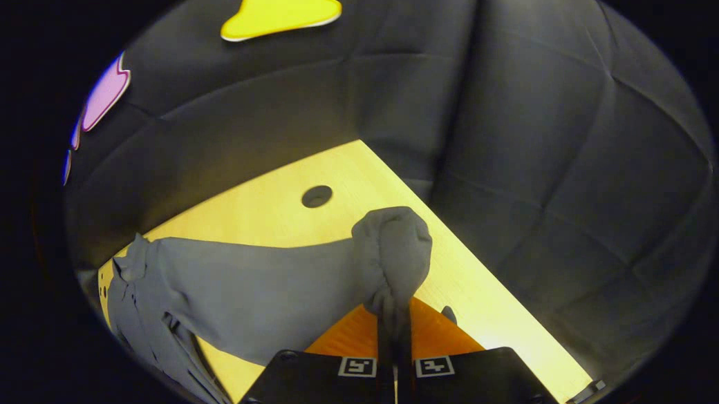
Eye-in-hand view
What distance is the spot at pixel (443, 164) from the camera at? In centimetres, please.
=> 52cm
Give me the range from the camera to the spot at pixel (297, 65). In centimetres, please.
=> 28cm
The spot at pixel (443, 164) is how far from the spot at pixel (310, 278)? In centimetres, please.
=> 44cm
